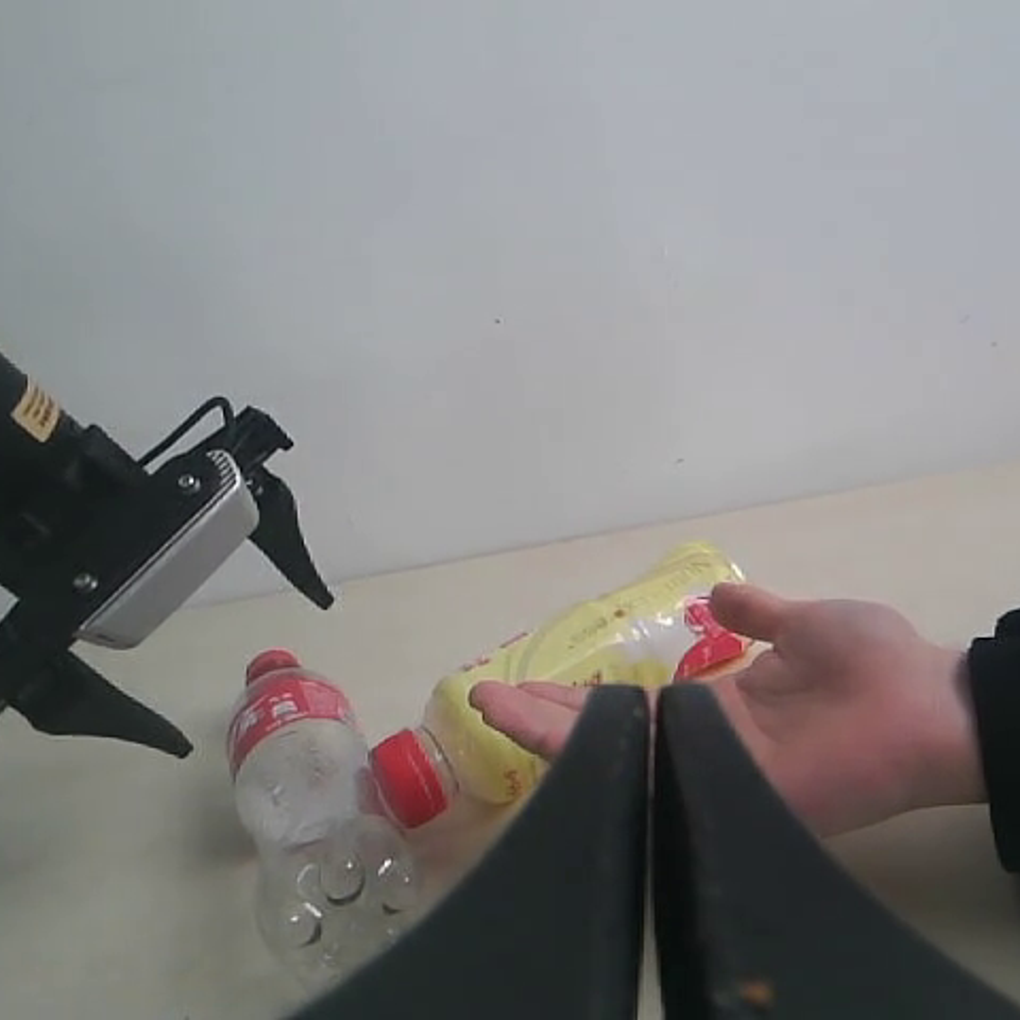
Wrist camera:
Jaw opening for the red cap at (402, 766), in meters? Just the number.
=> 0.024
